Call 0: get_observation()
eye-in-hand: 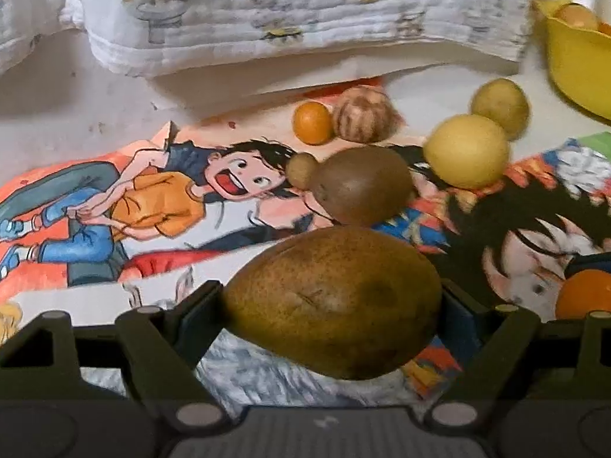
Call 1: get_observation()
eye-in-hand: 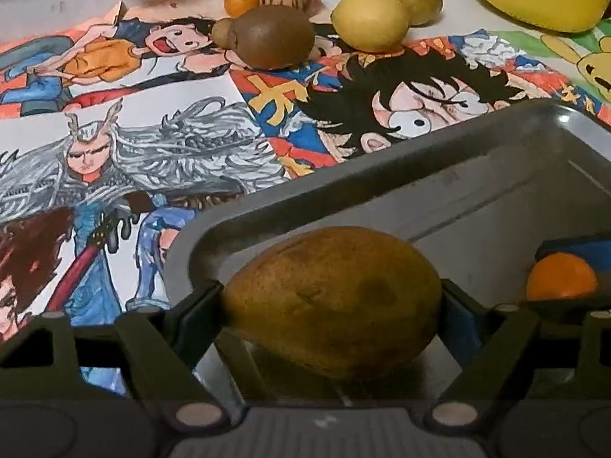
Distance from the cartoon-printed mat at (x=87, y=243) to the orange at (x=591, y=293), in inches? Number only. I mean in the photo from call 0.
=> 11.6
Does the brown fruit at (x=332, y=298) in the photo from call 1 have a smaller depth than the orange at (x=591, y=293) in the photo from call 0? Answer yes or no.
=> yes
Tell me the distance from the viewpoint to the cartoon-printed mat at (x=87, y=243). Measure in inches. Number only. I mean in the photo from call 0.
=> 10.4
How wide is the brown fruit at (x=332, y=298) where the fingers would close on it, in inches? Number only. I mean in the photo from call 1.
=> 2.6
